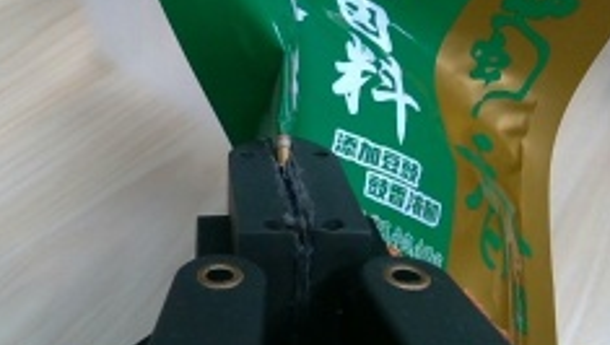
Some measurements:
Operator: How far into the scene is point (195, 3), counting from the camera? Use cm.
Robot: roughly 12.4 centimeters
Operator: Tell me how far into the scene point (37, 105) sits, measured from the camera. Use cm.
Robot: roughly 25.4 centimeters
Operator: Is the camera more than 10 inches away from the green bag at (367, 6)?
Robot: no
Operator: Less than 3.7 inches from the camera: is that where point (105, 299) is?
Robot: no
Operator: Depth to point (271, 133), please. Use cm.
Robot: roughly 11.9 centimeters
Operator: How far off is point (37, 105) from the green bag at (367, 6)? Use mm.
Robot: roughly 172 millimeters
